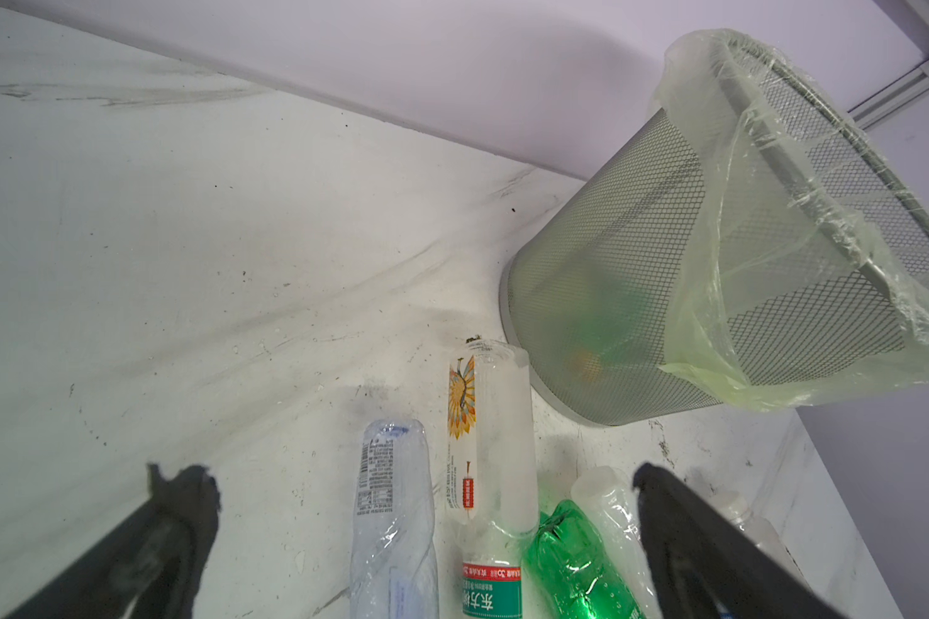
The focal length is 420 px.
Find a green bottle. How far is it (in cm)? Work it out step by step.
Pixel: (568, 563)
Edges: (548, 599), (611, 564)
Size in the image = sqrt((611 - 548)^2 + (599 - 564)^2) = 72 px
True size ≈ 5.4 cm
Distance = focal length * true size / size in the image = 420 * 5.4 / 72 = 31.5 cm
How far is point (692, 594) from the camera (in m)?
0.081
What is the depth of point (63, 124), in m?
0.345
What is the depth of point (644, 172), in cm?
32.3
